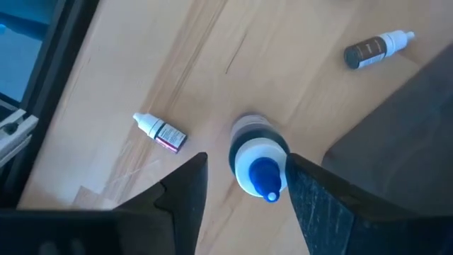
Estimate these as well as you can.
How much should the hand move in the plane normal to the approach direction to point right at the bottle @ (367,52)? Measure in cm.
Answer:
The gripper should go 9.4 cm to the right and 4.7 cm up.
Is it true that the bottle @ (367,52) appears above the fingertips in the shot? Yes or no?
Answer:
Yes.
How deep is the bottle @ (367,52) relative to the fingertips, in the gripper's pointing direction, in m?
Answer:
Around 0.084 m forward.
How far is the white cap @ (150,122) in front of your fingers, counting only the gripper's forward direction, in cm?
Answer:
Roughly 8.3 cm.
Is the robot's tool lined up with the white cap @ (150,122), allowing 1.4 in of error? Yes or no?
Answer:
no
